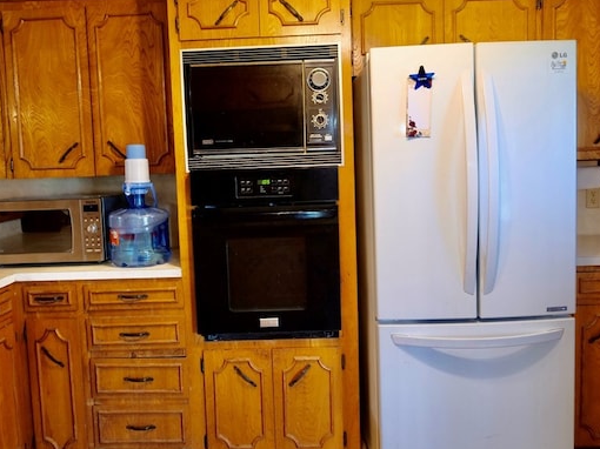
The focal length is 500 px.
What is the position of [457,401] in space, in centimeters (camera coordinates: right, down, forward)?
(59, 67, 194)

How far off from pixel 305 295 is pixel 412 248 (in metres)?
0.49

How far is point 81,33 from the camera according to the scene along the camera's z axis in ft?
7.64

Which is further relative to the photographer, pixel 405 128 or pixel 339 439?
pixel 339 439

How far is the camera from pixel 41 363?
2159 millimetres

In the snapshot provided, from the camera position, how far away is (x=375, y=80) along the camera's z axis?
185 centimetres

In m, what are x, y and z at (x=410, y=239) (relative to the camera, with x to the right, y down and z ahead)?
(0.41, 0.05, 1.89)

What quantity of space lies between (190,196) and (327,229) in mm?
597

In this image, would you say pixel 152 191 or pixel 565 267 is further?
pixel 152 191

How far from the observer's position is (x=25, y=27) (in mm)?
2320

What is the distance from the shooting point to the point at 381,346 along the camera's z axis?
76.6 inches

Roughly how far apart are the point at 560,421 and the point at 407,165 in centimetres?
114

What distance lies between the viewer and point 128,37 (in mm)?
2339

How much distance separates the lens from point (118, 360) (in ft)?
7.12

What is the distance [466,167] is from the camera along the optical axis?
1.81 meters

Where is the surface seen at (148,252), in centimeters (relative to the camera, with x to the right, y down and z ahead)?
(-69, 12, 225)

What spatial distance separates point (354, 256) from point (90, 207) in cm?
118

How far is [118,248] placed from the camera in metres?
2.21

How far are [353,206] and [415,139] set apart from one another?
0.41 m

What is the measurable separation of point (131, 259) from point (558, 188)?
1.74m
